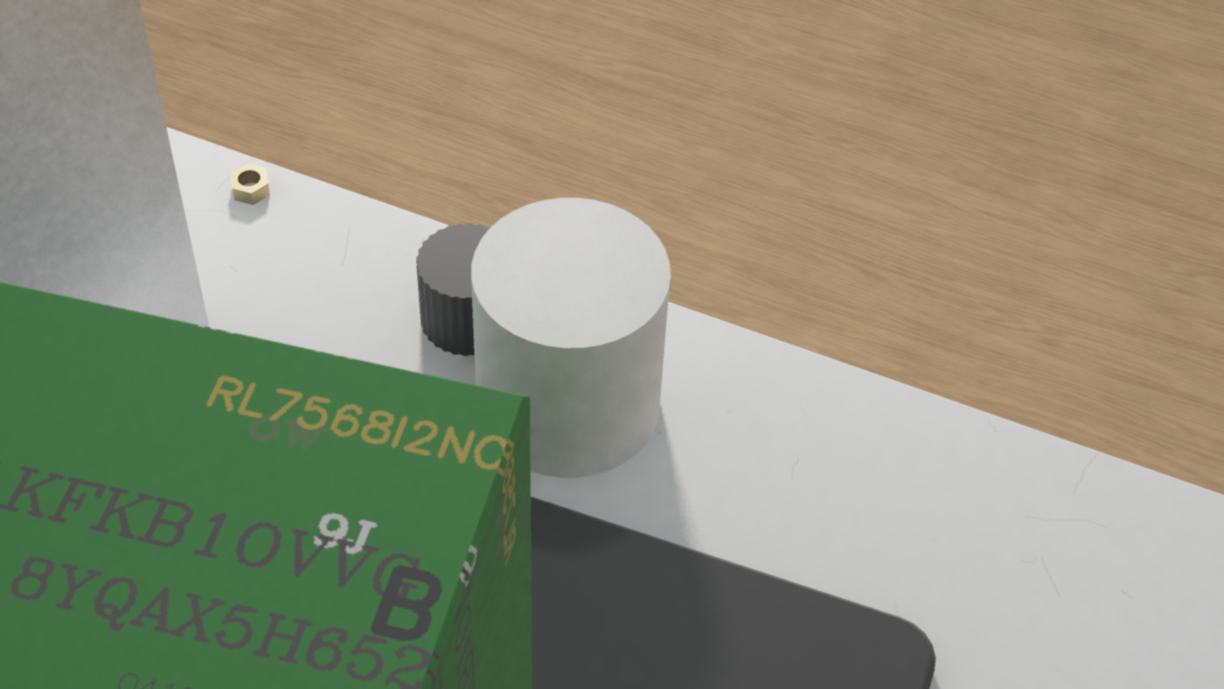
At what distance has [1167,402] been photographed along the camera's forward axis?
4.646 ft

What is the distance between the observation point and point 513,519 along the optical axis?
0.275 metres

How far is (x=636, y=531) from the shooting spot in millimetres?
437

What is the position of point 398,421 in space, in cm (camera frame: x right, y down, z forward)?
(-3.0, 1.1, 26.2)

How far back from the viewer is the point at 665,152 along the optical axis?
156.6cm

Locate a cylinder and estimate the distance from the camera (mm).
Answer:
(573,329), 419 mm

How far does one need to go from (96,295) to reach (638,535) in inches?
5.32

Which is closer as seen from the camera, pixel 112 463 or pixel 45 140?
pixel 112 463

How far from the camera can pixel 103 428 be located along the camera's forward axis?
0.852ft

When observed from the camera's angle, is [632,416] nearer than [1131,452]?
Yes

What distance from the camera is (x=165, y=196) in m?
0.436

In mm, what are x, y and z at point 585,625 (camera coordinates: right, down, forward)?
(-6, 62, 420)

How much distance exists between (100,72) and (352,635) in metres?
0.195

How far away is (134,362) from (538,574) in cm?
17.5

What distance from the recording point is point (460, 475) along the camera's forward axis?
25.7 cm

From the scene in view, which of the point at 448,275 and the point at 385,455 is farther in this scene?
the point at 448,275

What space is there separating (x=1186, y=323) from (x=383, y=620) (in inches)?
51.73

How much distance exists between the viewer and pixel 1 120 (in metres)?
0.374
